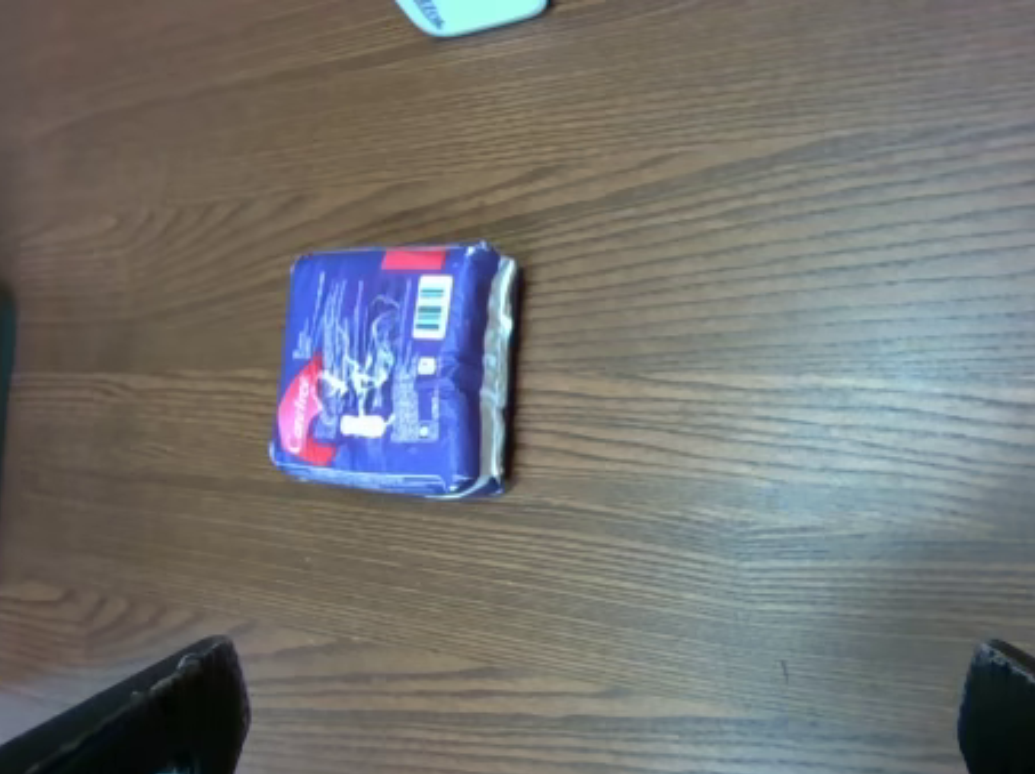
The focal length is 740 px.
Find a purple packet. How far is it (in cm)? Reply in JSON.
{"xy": [400, 318], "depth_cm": 38.3}
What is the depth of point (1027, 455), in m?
0.324
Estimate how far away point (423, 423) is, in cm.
37.3
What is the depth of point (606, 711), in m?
0.385
